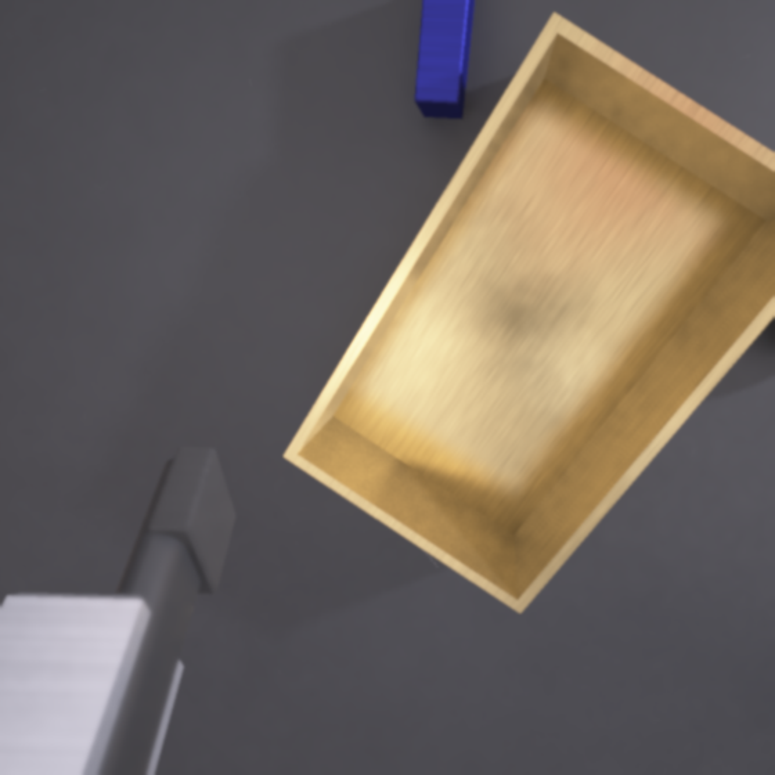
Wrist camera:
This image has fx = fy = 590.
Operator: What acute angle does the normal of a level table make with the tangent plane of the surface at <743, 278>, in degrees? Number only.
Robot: 0
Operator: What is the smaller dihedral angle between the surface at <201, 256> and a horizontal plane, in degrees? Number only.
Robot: 0
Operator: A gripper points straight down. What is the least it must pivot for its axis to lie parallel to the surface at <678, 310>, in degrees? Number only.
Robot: 90
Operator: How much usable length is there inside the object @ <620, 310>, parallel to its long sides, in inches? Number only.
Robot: 8.8
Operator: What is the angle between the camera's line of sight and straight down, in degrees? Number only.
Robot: 17
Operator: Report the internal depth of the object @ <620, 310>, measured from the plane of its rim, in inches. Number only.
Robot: 2.8
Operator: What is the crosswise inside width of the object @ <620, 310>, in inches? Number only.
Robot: 5.4
